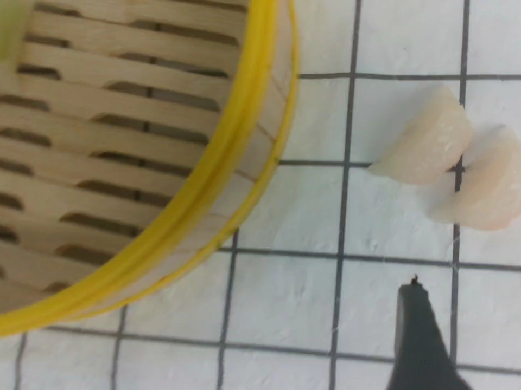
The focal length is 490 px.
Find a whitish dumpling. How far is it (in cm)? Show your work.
Position in the image: (425, 152)
Edge pixels: (399, 181), (463, 108)
Size in pixels = sqrt((463 - 399)^2 + (181 - 108)^2) = 97 px
True size ≈ 4.4 cm
Distance = focal length * true size / size in pixels = 490 * 4.4 / 97 = 22.2 cm
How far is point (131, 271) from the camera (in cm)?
16.6
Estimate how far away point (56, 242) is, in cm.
20.1
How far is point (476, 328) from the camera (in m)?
0.208
